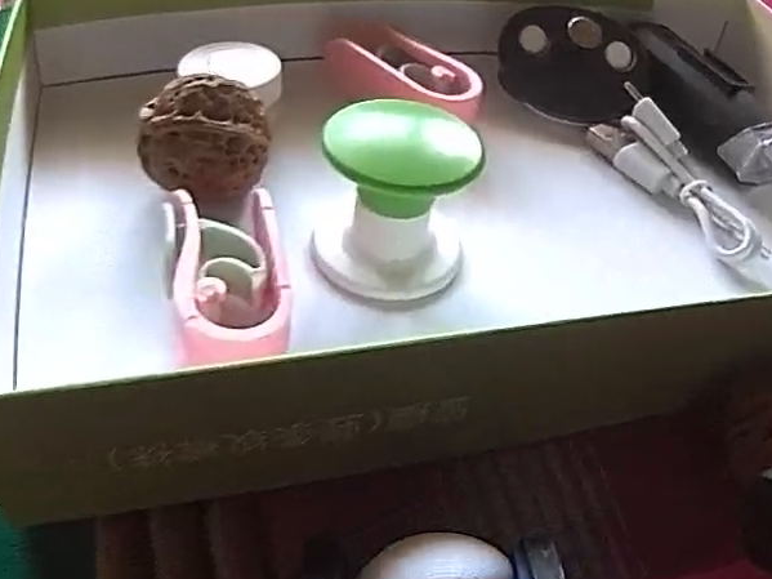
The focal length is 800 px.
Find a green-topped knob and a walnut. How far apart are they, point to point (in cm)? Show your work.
Green-topped knob: at (400, 156), depth ≈ 15.0 cm
Walnut: at (206, 127), depth ≈ 15.9 cm
Offset in the image plane ≈ 4.3 cm
Depth offset = 15.9 − 15.0 = 0.9 cm
Straight-line distance = √(offset in the image plane² + depth offset²) = √(4.3² + 0.9²) = 4.4 cm
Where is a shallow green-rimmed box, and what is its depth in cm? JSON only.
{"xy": [571, 244], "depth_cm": 19.0}
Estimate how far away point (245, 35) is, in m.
0.21
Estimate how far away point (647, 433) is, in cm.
15.8
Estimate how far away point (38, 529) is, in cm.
12.5
